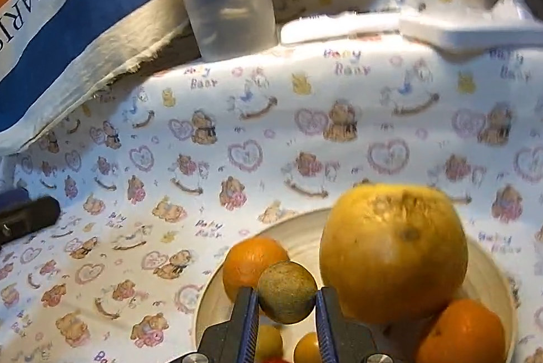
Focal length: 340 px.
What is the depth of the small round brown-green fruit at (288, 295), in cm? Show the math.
Physical span ≈ 2.3 cm
Edges: (273, 265), (301, 320)
Span in the image = √((301 - 273)² + (320 - 265)²) = 62 px
Depth = focal length × physical span / span in the image = 340 × 2.3 / 62 = 12.6 cm
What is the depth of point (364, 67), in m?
0.241
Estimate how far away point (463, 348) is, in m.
0.132
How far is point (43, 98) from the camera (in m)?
0.302
